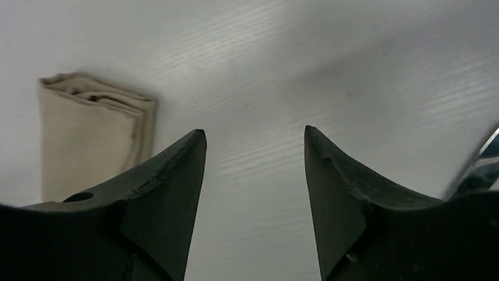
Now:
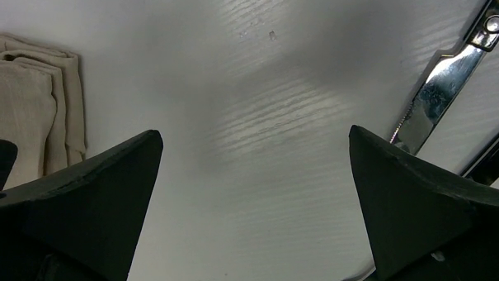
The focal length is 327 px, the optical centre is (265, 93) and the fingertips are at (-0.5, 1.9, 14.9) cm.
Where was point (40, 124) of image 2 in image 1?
[119, 161]
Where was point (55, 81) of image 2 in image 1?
[137, 123]
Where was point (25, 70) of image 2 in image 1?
[113, 112]
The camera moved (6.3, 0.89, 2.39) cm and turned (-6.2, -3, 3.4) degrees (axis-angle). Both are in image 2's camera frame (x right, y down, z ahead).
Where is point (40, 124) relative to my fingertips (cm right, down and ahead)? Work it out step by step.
In image 1: (119, 161)
Lens distortion: small
With the camera's turn undone = (119, 161) rotated by (6.2, 3, -3.4) degrees = (144, 131)
Disparity in x = 144 - 40 = 104 px
Pixels from centre = 144 - 265 = -121 px
Depth = (focal length · move right - pixels from centre · move ahead) / disparity = (327 · 6.3 - (-121) · 2.39) / 104 = (2060.1 - (-289.19)) / 104 = 2349.29 / 104 = 22.6 cm
Right of the camera ≈ -15.8 cm
Down from the camera ≈ 2.2 cm
Offset = (right, down, depth) - fingertips = (-15.8, 2.2, 22.6) - (-0.5, 1.9, 14.9) = (-15.3, 0.3, 7.7) cm
Between the fingers? no
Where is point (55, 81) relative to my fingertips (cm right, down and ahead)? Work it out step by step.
In image 1: (137, 123)
Lens distortion: small
With the camera's turn undone = (137, 123) rotated by (6.2, 3, -3.4) degrees = (158, 94)
Disparity in x = 158 - 55 = 103 px
Pixels from centre = 158 - 265 = -107 px
Depth = (focal length · move right - pixels from centre · move ahead) / disparity = (327 · 6.3 - (-107) · 2.39) / 103 = (2060.1 - (-255.73)) / 103 = 2315.83 / 103 = 22.5 cm
Right of the camera ≈ -14.6 cm
Down from the camera ≈ -0.8 cm
Offset = (right, down, depth) - fingertips = (-14.6, -0.8, 22.5) - (-0.5, 1.9, 14.9) = (-14.1, -2.7, 7.6) cm
Between the fingers? no
